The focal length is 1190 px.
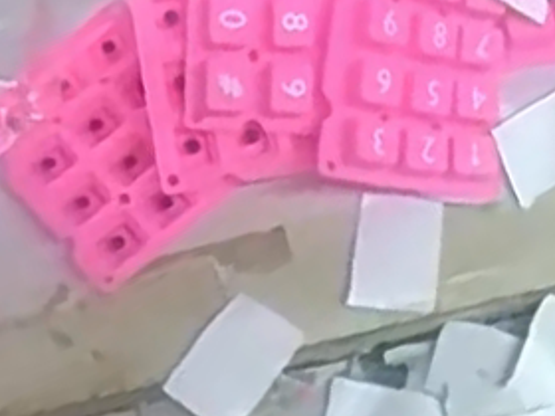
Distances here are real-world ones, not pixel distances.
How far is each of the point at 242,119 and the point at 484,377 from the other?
85mm

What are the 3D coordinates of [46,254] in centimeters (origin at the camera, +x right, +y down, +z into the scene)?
(-5.6, 1.1, 29.6)

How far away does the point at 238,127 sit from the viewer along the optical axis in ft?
0.922

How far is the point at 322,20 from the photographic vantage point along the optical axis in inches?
10.88

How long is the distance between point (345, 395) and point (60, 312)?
0.072 m

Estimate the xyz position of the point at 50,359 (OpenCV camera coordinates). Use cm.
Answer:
(-5.4, 3.6, 28.9)

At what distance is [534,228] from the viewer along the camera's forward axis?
0.287 metres

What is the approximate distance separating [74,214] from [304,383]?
70 mm

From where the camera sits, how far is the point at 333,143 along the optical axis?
10.70 inches

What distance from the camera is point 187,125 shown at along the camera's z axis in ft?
0.909

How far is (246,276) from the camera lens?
290mm

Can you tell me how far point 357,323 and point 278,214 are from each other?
0.034 m

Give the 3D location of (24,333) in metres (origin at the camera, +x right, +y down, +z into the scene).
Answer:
(-0.061, 0.030, 0.293)

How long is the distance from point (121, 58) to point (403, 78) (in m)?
0.074

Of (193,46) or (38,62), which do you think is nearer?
(193,46)

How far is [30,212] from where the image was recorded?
0.972 ft

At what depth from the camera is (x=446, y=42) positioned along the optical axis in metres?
0.282

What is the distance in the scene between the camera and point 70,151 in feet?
0.975
